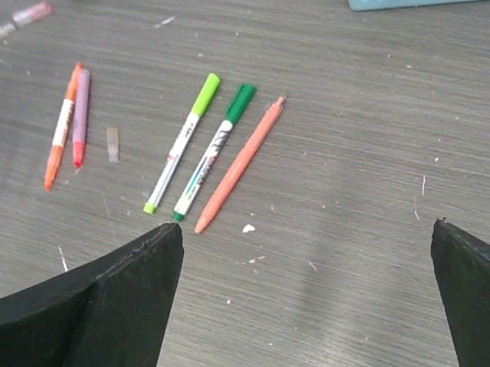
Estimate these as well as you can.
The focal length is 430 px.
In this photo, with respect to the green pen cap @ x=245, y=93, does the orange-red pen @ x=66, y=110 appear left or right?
left

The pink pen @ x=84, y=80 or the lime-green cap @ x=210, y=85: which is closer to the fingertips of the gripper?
the lime-green cap

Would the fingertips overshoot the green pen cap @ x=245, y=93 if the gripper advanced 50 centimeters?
yes

